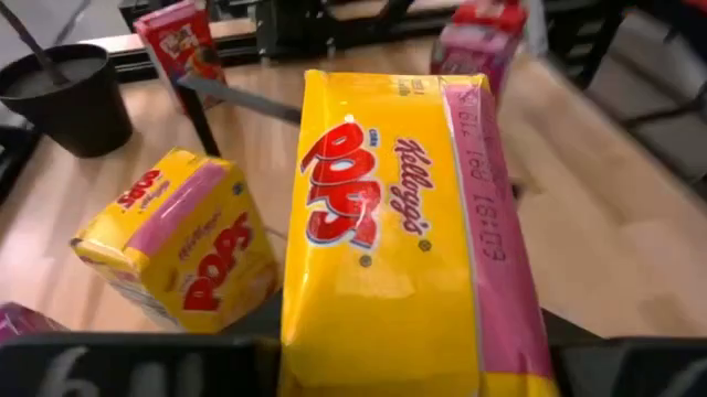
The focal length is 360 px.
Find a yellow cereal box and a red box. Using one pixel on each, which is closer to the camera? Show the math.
Yellow cereal box: pixel (175, 244), depth ≈ 16.3 cm
Red box: pixel (172, 28), depth ≈ 43.5 cm
Compare the depths: 16.3 < 43.5
Answer: yellow cereal box
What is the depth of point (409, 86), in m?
0.10
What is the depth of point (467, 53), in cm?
35.7
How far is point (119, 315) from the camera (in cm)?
31.7
